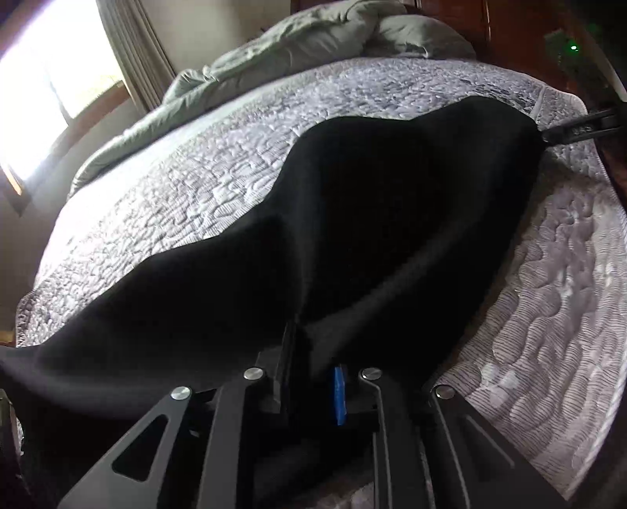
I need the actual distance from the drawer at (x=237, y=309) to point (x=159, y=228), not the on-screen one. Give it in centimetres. not visible
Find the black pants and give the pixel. (x=392, y=215)
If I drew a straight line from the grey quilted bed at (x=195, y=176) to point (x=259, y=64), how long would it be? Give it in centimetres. 68.5 centimeters
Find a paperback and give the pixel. not visible
